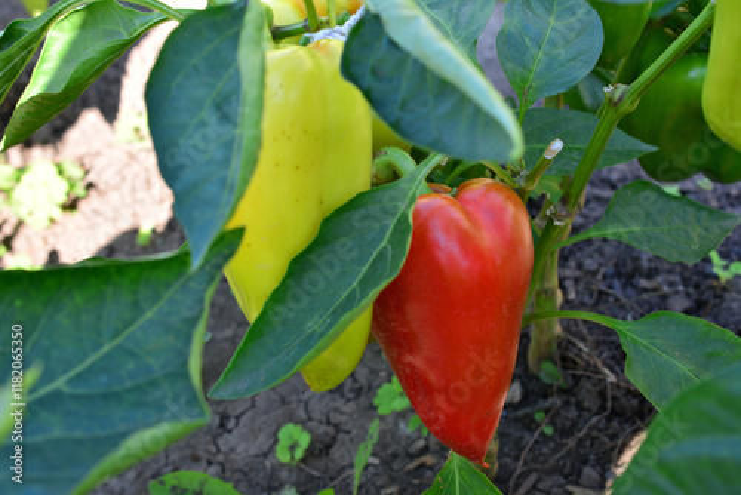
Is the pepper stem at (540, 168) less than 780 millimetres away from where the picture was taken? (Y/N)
Y
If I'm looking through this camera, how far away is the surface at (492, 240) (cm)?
34.2 centimetres
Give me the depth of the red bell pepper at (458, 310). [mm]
341 millimetres
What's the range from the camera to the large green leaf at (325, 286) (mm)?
315 millimetres
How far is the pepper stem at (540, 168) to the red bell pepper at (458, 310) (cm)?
6.7 centimetres
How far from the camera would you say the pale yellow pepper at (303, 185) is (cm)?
33.3 centimetres
